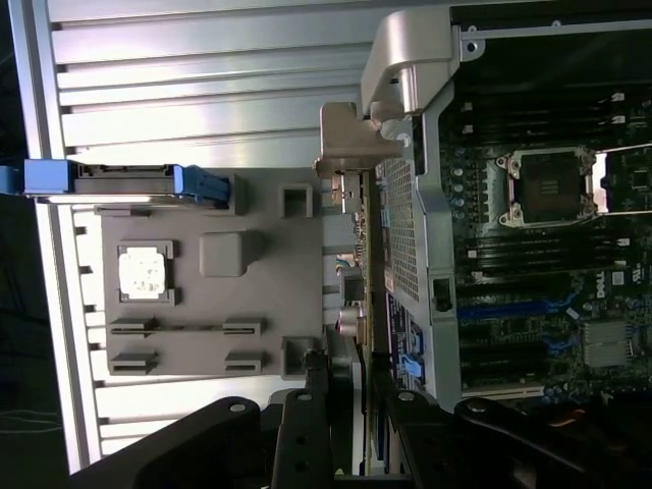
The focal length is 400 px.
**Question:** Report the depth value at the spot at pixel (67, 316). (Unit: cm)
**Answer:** I'd say 41.0 centimeters.

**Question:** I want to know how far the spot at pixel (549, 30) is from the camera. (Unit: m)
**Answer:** That's 0.233 meters.

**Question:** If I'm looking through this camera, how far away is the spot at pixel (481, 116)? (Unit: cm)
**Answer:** About 37.5 centimeters.

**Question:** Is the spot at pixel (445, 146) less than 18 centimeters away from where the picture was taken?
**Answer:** no

